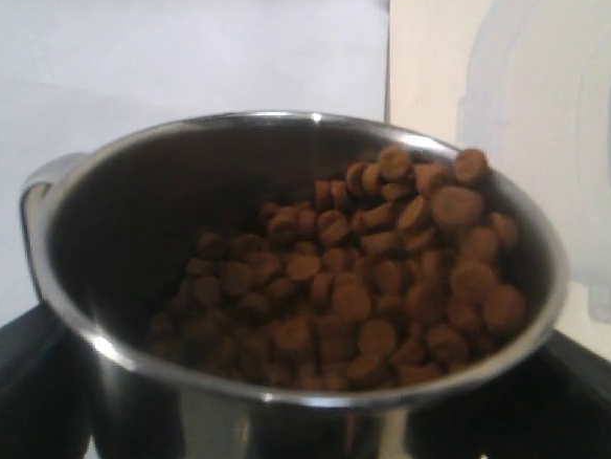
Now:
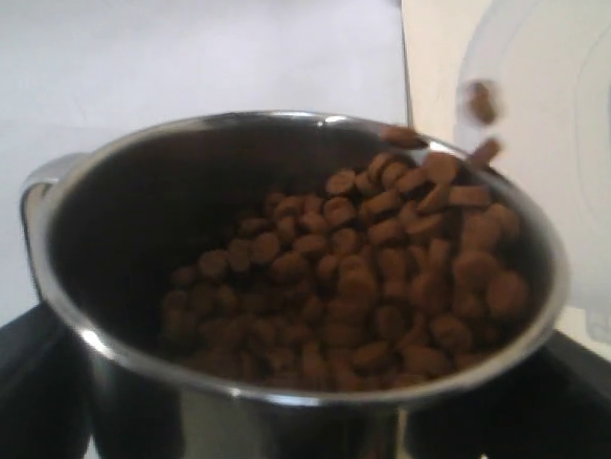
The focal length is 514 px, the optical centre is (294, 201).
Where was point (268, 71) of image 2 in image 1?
[252, 53]
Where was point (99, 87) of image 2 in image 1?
[73, 43]
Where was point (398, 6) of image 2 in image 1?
[386, 9]
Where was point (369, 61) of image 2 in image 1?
[353, 59]
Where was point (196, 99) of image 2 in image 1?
[174, 70]
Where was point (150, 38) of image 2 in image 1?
[133, 0]
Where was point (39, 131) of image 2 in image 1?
[1, 80]
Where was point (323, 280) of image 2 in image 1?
moved
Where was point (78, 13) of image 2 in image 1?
out of view
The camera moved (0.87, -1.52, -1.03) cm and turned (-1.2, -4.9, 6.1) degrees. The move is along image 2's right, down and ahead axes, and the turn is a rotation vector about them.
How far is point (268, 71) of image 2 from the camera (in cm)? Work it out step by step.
Same point in image 1: (252, 53)
Lens distortion: small
Corrected for the turn = (252, 53) rotated by (1.2, 4.9, -6.1) degrees = (280, 45)
Disparity in y = 45 - 71 = -26 px
Pixels from centre = 45 - 201 = -156 px
Depth = (focal length * move down - pixels from centre * move ahead) / disparity = (514 * (-1.52) - (-156) * (-1.03)) / (-26) = (-781.28 - 160.68) / (-26) = -941.96 / (-26) = 36.2 cm
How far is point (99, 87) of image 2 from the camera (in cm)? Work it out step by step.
Same point in image 1: (73, 43)
Lens distortion: small
Corrected for the turn = (73, 43) rotated by (1.2, 4.9, -6.1) degrees = (107, 58)
Disparity in y = 58 - 87 = -29 px
Pixels from centre = 58 - 201 = -143 px
Depth = (focal length * move down - pixels from centre * move ahead) / disparity = (514 * (-1.52) - (-143) * (-1.03)) / (-29) = (-781.28 - 147.29) / (-29) = -928.57 / (-29) = 32.0 cm
